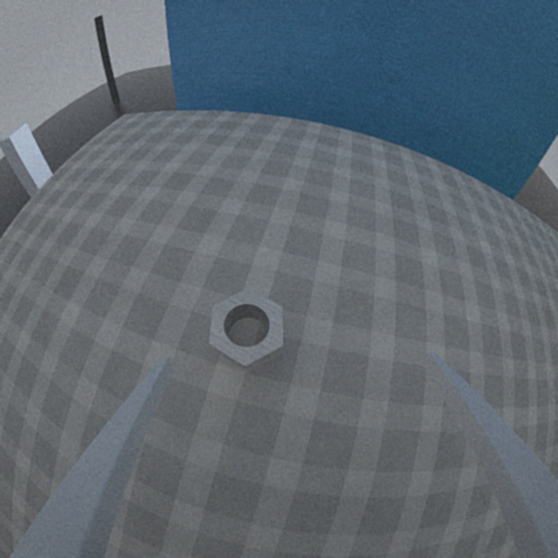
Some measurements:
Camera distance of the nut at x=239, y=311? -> That's 5.6in.
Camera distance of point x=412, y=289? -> That's 6.7in.
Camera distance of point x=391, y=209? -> That's 8.5in.
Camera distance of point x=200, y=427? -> That's 4.6in.
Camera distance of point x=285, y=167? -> That's 9.3in.
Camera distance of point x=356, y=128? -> That's 18.1in.
